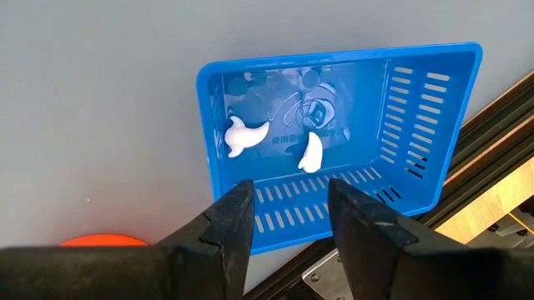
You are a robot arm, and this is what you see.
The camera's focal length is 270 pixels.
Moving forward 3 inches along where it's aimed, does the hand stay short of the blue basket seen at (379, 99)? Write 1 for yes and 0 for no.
1
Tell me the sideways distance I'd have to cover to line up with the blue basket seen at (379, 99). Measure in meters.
right by 0.077 meters
